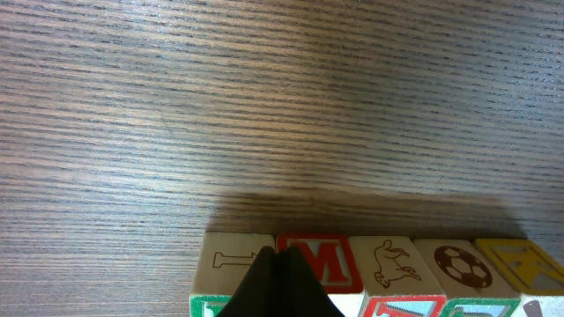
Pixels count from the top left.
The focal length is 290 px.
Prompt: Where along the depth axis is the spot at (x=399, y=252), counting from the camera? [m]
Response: 0.116

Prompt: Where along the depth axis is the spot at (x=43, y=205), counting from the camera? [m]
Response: 0.109

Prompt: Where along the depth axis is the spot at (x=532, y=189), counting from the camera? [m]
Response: 0.120

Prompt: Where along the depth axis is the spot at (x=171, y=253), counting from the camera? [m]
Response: 0.125

